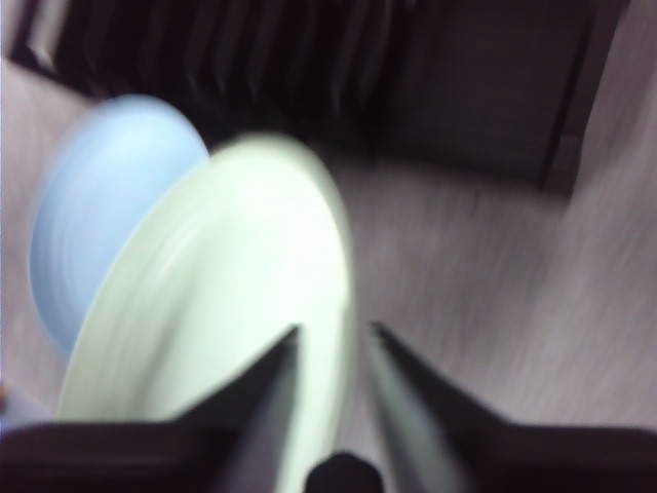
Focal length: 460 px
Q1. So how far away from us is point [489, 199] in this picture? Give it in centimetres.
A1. about 27.2 cm

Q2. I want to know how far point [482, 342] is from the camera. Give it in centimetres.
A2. about 26.4 cm

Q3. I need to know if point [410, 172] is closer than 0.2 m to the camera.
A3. no

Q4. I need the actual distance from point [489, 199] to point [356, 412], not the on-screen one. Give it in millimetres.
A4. about 153 mm

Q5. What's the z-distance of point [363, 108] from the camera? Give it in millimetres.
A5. about 304 mm

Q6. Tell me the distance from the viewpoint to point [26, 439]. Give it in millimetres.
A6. about 55 mm

